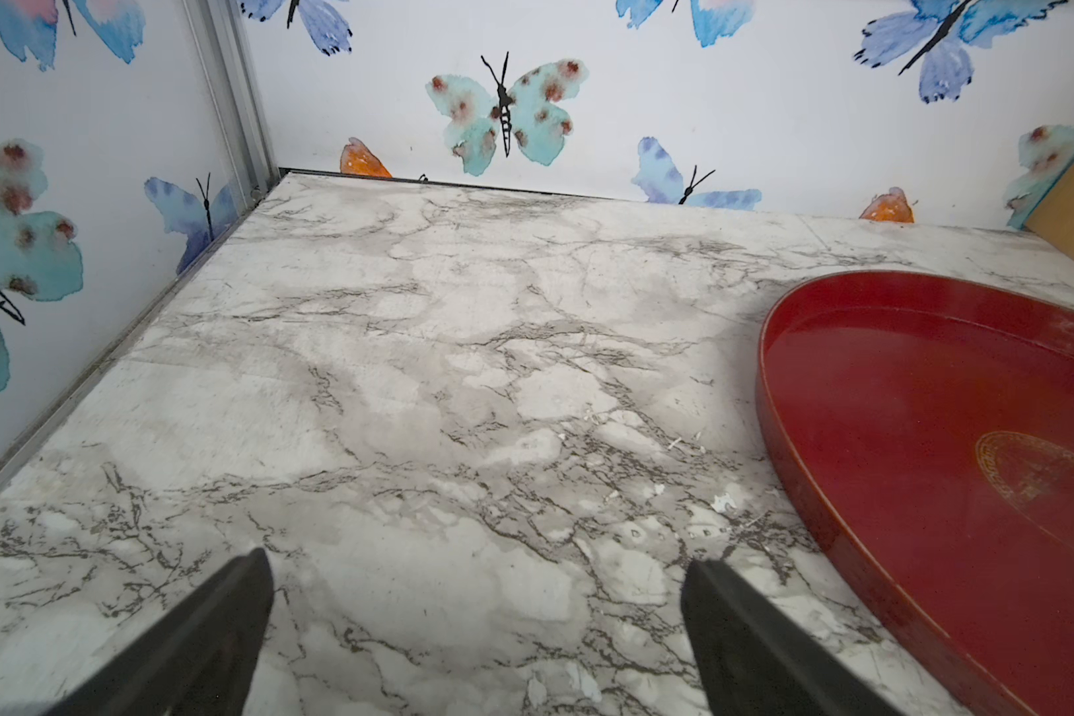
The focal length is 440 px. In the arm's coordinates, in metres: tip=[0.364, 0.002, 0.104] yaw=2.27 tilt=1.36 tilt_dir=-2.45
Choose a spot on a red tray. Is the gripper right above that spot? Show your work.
Red tray: pixel (929, 390)
Where the gripper would land: (463, 709)
Offset right in the picture ~ 0.279 m
Offset up in the picture ~ 0.145 m
Picture right, in the arm's axes = (cos(yaw), sin(yaw)) = (cos(2.27), sin(2.27)) = (-0.644, 0.765)
Picture up, in the arm's axes = (-sin(yaw), cos(yaw)) = (-0.765, -0.644)
Move = offset right * picture right + offset up * picture up = 0.279 * (-0.644, 0.765) + 0.145 * (-0.765, -0.644) = (-0.291, 0.120) m
Target = tip + move = (0.364, 0.002) + (-0.291, 0.120) = (0.073, 0.122) m
Distance to move = sqrt((-0.291)**2 + 0.120**2) = 0.315 m
Lined up (within 0.02 m)? 0.315 >= 0.02, so no
